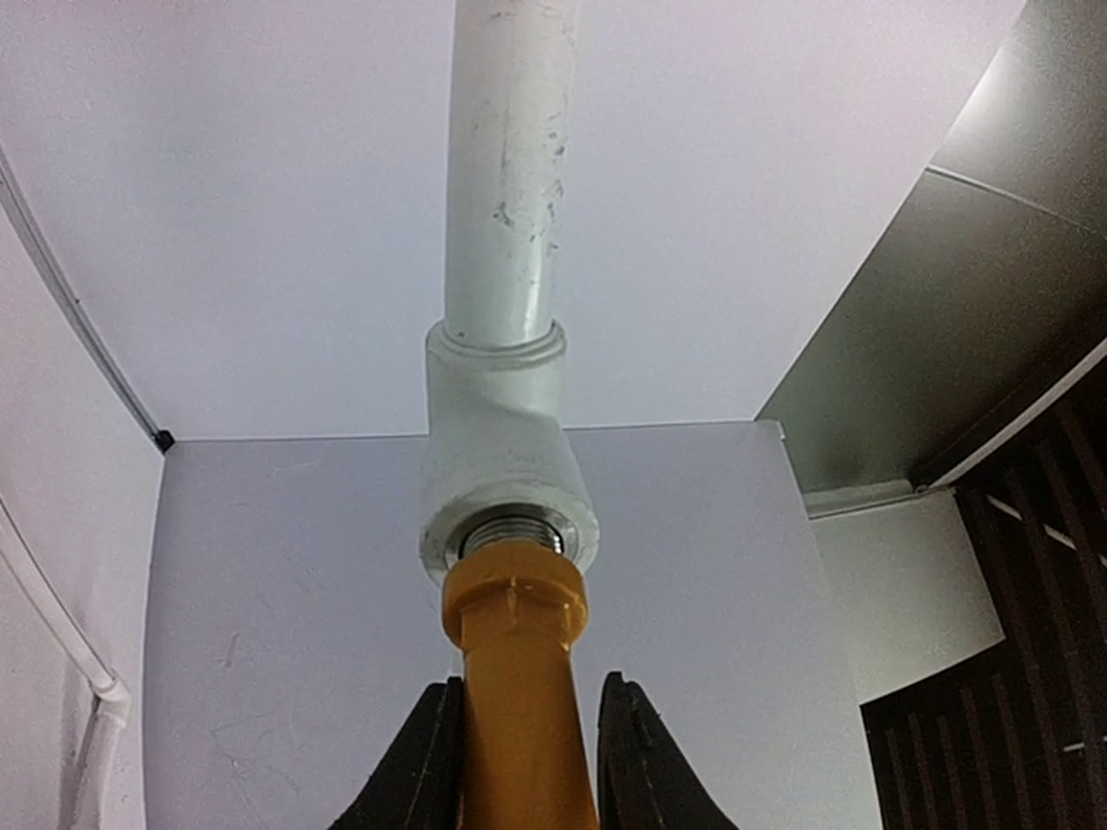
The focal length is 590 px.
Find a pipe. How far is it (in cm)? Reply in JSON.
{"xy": [512, 44], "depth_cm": 9.6}
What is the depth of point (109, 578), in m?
0.52
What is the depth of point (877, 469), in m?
1.45
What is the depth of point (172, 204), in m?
0.44
